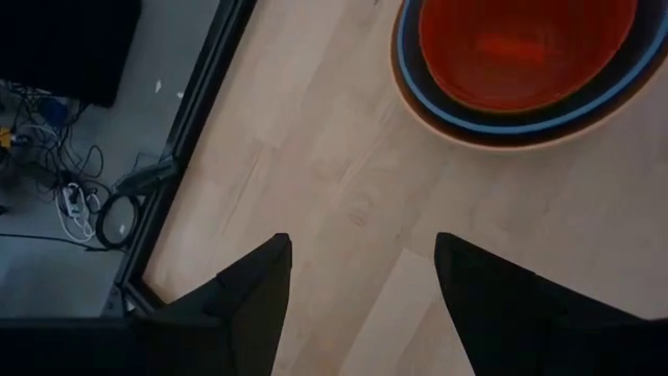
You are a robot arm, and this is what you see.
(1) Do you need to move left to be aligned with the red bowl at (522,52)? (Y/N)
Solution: N
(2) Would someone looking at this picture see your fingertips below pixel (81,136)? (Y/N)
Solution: Y
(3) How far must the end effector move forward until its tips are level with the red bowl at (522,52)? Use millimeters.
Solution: 177 mm
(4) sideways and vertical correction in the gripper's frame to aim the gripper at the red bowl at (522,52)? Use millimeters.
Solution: 129 mm right and 67 mm up
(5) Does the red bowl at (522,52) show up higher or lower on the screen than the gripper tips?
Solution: higher
